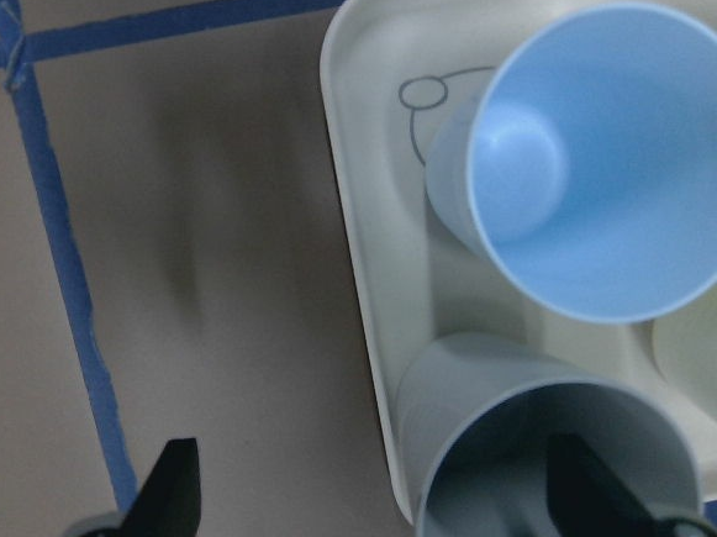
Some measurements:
The TCP must translate sideways to align with the cup at (573, 178), by 7.4 cm right.
In the pointing direction, the distance still to close between the jaws and the cup at (573, 178) is 4.6 cm.
